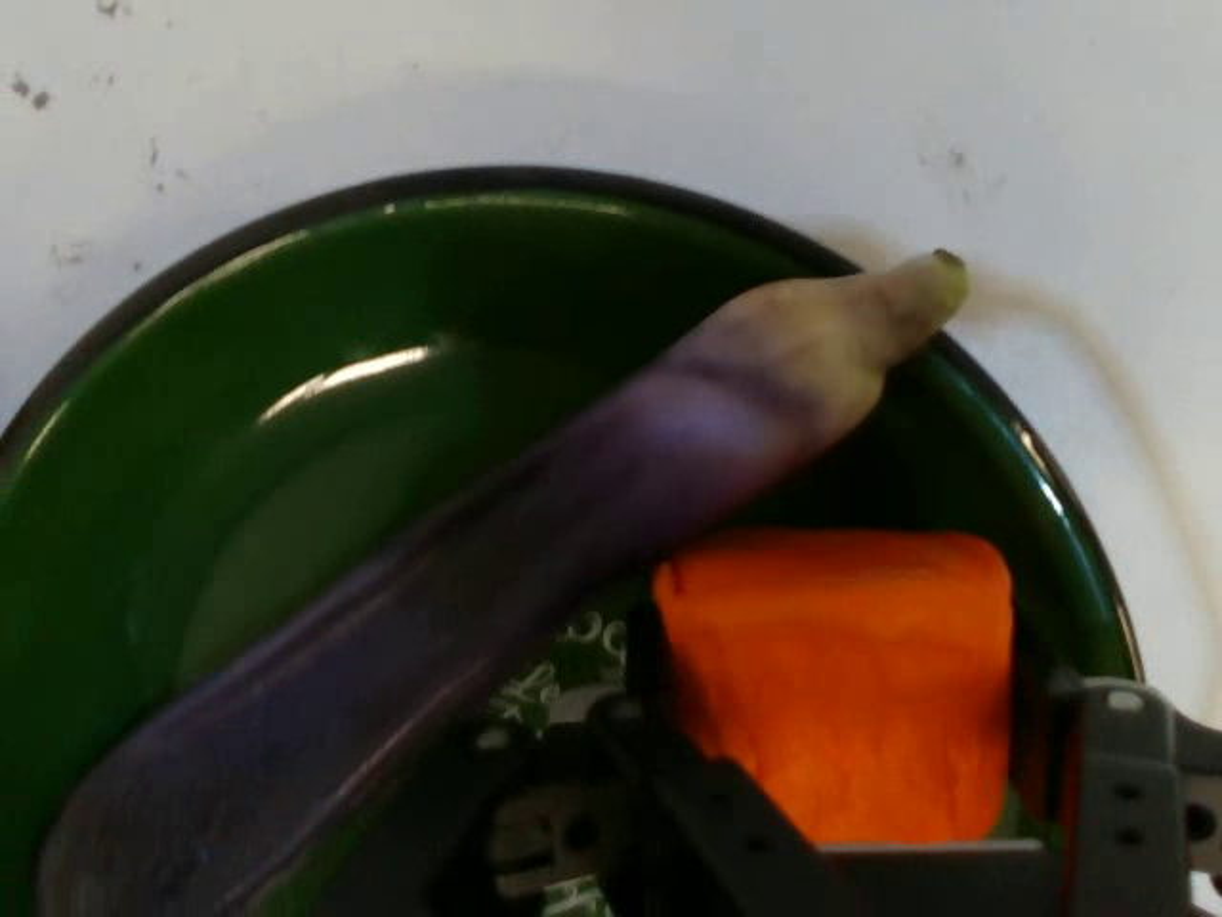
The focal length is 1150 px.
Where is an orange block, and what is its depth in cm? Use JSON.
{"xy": [842, 669], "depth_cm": 16.0}
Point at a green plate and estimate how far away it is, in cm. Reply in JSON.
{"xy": [189, 480], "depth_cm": 22.9}
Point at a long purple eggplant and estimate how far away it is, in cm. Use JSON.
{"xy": [573, 516], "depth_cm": 18.4}
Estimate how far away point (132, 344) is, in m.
0.202
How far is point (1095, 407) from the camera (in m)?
0.233
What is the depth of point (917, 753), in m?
0.158
